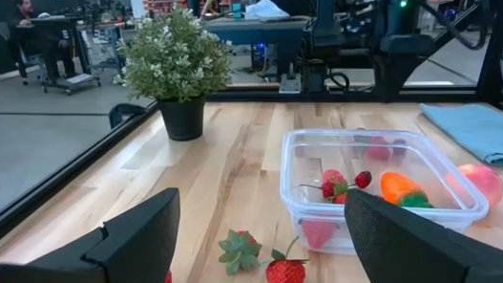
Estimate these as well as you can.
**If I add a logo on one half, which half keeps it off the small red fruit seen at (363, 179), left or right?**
left

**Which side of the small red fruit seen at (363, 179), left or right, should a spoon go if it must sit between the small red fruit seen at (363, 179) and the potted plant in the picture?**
left

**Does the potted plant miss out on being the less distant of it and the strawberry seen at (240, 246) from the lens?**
yes

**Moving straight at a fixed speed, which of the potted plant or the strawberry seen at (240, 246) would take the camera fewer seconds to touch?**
the strawberry

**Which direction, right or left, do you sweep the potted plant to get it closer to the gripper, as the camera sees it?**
right

